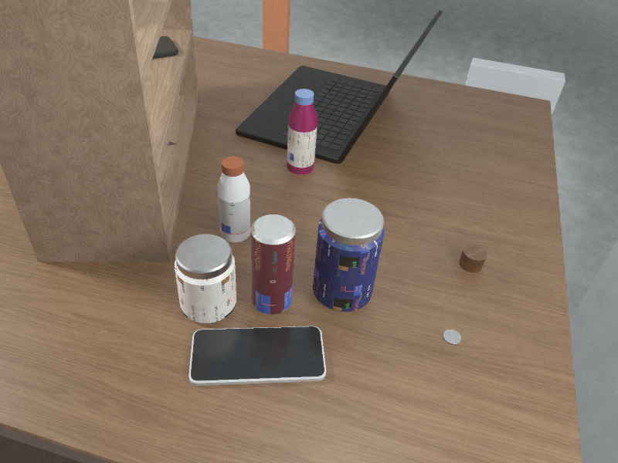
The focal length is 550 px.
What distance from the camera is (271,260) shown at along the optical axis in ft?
2.12

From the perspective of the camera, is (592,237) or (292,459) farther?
(592,237)

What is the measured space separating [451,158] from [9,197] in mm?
755

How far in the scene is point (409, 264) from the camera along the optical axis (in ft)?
2.64

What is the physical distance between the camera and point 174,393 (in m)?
0.63

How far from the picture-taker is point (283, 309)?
71.6 cm

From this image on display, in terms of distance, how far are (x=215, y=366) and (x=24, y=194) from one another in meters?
0.32

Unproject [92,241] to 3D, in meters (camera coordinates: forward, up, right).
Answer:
(0.746, -0.013, -0.294)

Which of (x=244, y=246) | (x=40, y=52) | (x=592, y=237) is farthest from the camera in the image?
(x=592, y=237)

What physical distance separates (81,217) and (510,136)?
0.81m

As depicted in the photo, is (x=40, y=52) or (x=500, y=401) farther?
(x=500, y=401)

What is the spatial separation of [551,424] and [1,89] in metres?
0.71

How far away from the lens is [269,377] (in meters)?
0.64

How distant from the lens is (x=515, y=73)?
2385mm

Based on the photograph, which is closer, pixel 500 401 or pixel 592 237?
pixel 500 401

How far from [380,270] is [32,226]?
47.5cm

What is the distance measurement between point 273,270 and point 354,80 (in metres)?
0.68

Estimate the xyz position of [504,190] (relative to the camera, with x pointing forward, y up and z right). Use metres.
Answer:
(0.955, 0.072, 0.339)

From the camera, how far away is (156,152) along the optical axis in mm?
721

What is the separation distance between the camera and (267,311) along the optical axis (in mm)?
710

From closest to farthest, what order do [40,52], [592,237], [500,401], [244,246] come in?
[40,52] < [500,401] < [244,246] < [592,237]

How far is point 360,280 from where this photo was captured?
687 mm

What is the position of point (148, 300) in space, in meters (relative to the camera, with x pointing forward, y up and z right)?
(0.726, -0.091, -0.212)
